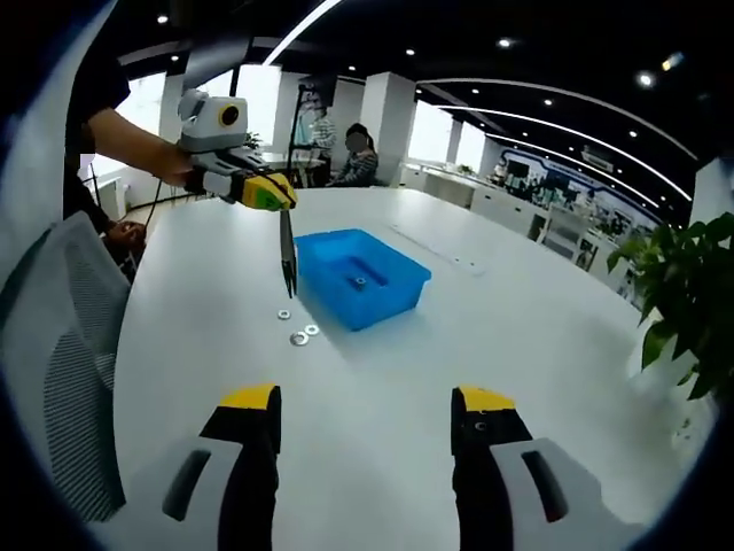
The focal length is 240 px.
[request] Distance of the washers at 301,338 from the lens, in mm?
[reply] About 247 mm from the camera.
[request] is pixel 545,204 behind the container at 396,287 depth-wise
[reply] Yes
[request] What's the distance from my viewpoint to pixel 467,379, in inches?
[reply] I'd say 8.8 in.
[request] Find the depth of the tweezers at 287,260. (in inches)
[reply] I'd estimate 9.0 in.
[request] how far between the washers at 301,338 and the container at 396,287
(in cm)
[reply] The distance is about 11.7 cm.
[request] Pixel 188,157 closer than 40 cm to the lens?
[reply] Yes
